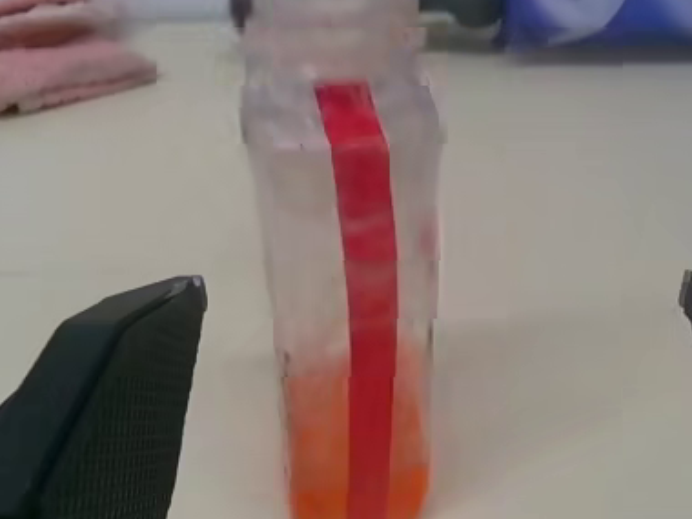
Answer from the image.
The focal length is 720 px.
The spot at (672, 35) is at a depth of 52 centimetres.
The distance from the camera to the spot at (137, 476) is 8 centimetres.
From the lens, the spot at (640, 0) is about 50 centimetres away.
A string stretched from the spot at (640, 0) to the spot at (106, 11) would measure 42 centimetres.
